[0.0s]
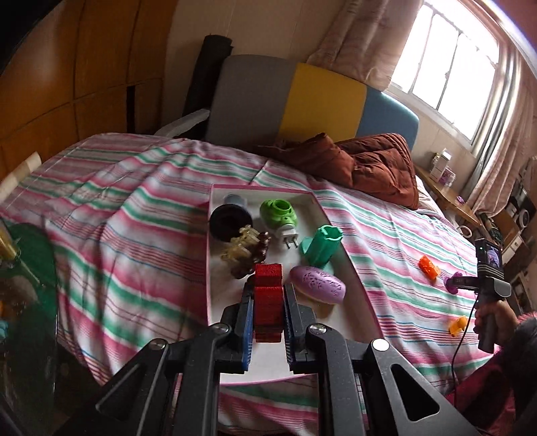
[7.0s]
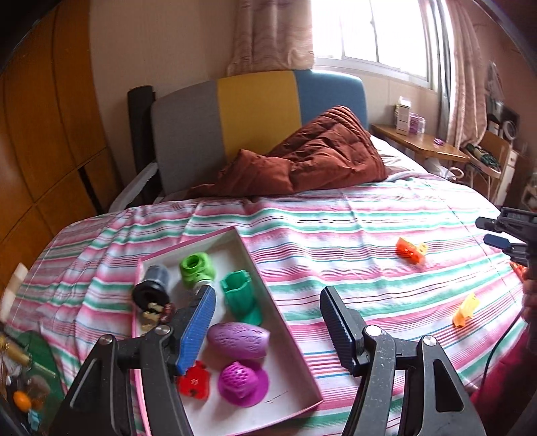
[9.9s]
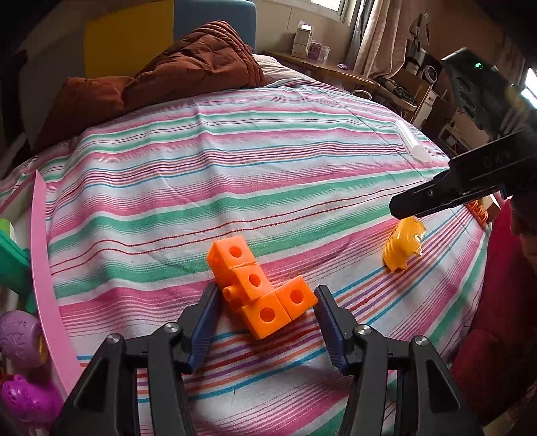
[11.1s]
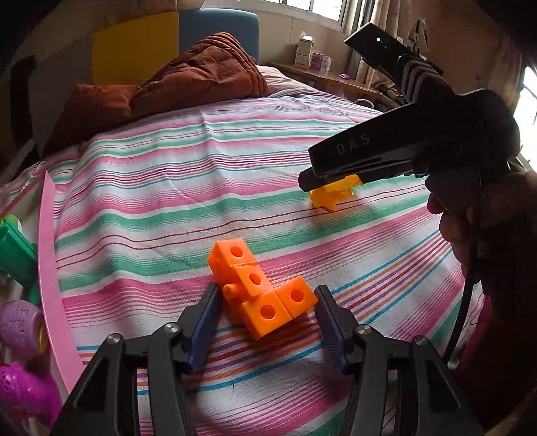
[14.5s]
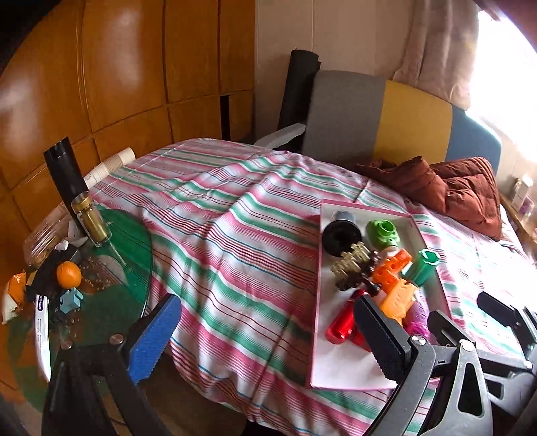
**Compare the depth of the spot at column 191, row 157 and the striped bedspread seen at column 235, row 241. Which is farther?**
The spot at column 191, row 157

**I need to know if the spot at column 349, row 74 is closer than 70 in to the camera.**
Yes

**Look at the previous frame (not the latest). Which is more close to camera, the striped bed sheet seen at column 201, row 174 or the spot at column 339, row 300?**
The spot at column 339, row 300

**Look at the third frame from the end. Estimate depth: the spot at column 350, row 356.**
2.6 in

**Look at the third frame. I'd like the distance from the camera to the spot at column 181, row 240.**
5.6 in

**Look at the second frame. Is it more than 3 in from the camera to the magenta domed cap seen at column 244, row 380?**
Yes

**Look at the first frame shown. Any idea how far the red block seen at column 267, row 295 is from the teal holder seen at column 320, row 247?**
6.8 in

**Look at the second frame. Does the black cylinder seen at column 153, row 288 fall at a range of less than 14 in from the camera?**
Yes

